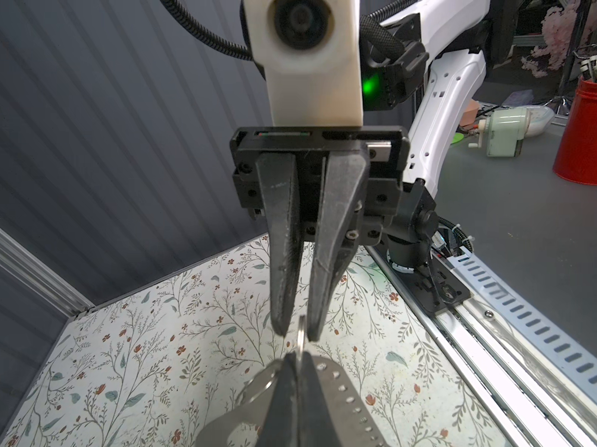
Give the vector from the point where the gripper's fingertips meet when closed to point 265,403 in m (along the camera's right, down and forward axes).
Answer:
(-0.043, 0.174, 0.240)

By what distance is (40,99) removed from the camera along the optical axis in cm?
45.2

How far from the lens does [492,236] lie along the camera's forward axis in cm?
42.7

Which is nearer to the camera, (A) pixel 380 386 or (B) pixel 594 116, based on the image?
(A) pixel 380 386

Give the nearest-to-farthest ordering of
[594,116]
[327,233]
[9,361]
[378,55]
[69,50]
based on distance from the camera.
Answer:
[327,233] → [378,55] → [594,116] → [69,50] → [9,361]

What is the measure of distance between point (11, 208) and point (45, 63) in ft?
0.99

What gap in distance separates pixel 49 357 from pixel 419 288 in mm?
760

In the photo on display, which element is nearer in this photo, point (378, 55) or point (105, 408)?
point (378, 55)

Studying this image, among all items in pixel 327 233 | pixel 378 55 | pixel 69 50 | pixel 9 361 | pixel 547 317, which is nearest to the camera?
pixel 327 233

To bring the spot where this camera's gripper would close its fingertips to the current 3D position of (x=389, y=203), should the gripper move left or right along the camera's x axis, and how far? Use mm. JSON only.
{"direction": "right", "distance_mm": 59}

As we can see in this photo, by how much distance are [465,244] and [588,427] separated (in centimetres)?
24.1

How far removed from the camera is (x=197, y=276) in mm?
587

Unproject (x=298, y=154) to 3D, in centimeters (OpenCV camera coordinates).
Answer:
(0.0, -3.4, 13.3)

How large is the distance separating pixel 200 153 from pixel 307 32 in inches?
20.79

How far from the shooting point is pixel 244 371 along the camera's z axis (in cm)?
38.5

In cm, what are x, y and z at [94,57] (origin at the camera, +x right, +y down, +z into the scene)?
(-36.2, -27.5, 44.2)

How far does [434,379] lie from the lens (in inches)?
12.07

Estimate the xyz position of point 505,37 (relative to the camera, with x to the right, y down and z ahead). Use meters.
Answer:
(0.275, -0.231, 0.337)

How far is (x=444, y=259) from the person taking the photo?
1.395 feet

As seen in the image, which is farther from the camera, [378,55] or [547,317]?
[547,317]

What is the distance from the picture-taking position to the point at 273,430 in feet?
0.20

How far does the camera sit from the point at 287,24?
9.2cm

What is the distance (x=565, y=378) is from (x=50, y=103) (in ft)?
2.78

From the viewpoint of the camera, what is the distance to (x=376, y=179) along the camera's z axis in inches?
6.01

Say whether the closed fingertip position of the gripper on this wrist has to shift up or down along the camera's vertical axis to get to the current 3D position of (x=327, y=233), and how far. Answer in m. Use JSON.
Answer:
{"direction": "up", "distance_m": 0.047}

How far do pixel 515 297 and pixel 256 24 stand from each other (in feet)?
1.43

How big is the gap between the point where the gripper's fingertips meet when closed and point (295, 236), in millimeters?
57
